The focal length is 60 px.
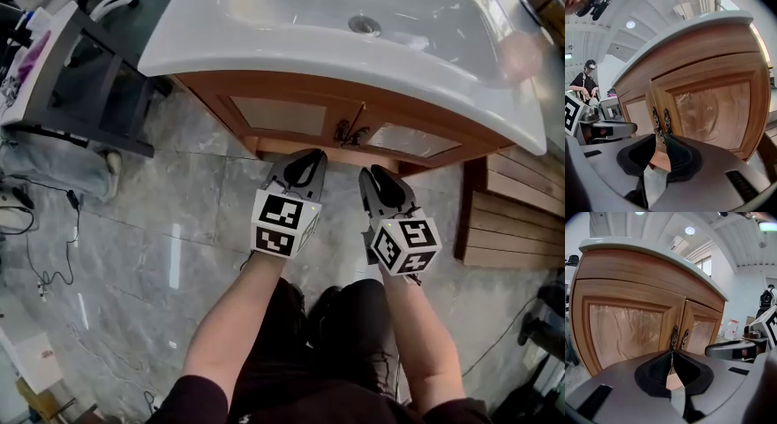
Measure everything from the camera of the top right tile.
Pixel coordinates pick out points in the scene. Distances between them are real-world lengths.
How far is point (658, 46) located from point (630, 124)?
0.203 meters

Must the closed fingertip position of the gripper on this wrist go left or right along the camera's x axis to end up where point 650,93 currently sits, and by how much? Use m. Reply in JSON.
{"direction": "left", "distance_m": 0.037}

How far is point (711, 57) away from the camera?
0.309ft

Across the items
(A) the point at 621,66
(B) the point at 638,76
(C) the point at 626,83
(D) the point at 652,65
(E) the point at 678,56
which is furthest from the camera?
(A) the point at 621,66

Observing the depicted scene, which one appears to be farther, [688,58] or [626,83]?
[626,83]

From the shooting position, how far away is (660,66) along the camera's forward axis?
5.47 inches

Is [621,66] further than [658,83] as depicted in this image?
Yes

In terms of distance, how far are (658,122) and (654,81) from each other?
0.123 meters

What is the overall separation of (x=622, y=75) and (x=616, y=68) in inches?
167.22

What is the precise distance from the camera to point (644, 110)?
0.216 meters

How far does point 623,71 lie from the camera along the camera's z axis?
0.181 metres

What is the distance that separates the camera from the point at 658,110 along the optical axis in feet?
0.595

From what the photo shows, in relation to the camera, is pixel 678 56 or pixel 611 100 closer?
pixel 678 56

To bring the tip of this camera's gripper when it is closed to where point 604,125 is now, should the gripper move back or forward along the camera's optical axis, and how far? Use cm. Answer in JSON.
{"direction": "back", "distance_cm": 2.7}

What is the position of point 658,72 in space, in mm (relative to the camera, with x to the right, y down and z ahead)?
(-32, -88, 147)

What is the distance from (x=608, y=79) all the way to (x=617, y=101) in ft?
9.556

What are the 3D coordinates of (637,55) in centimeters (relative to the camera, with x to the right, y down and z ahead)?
(-9.3, -15.1, 13.5)

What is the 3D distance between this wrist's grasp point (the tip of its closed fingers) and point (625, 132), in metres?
0.074

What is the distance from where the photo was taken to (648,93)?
7.16 inches

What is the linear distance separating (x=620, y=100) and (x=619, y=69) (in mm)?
4260

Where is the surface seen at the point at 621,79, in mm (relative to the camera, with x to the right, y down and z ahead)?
(-223, -123, 221)

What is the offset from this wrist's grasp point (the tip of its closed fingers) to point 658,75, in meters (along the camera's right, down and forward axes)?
(-0.006, -0.129, 0.043)

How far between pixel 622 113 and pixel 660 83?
1.029 feet

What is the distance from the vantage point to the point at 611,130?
8.6 cm

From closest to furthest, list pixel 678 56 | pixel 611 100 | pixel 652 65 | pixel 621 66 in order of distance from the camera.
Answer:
pixel 678 56 → pixel 652 65 → pixel 611 100 → pixel 621 66

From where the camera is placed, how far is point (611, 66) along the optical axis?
2.168 metres

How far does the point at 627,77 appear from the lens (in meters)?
0.198
